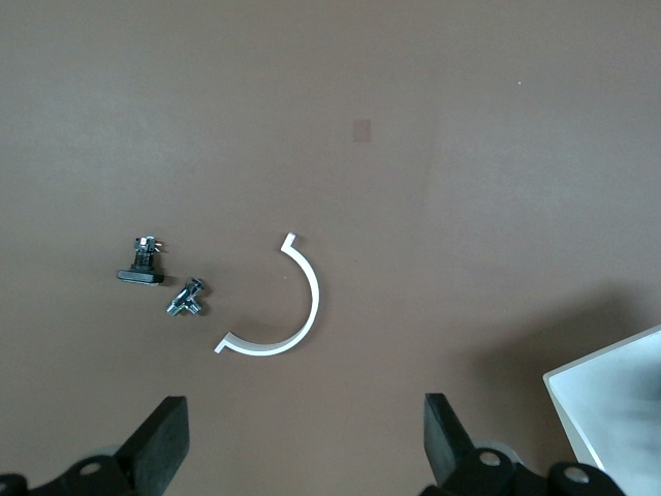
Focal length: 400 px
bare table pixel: x=465, y=155
